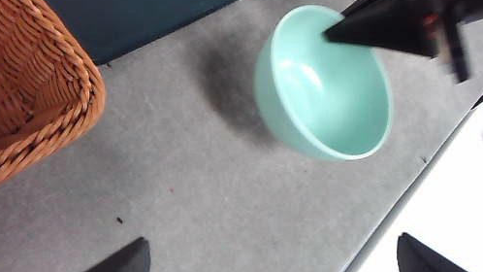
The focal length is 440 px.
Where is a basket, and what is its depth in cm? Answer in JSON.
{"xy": [31, 91], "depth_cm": 29.6}
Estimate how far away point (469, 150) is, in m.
0.52
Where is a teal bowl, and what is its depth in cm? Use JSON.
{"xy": [322, 91], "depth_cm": 39.7}
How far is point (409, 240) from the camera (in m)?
0.11
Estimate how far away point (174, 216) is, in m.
0.33
